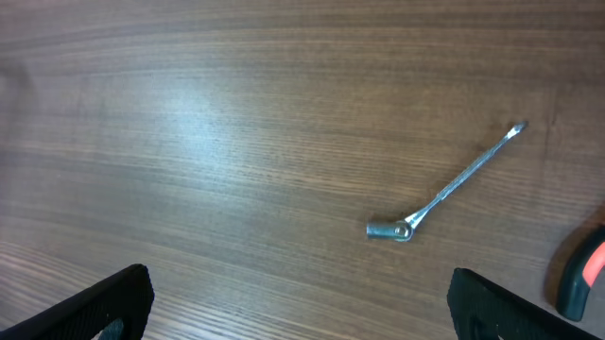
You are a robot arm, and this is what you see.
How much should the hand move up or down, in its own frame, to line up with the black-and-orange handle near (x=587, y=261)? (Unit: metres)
0.068 metres down
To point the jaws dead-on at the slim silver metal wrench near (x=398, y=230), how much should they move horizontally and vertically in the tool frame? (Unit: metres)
0.076 metres to the right, 0.071 metres down
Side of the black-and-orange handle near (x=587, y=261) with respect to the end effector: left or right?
right
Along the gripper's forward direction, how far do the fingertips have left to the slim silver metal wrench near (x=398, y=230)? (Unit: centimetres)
12.5 centimetres
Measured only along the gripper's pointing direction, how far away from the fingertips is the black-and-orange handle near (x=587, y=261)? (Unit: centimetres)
8.8 centimetres
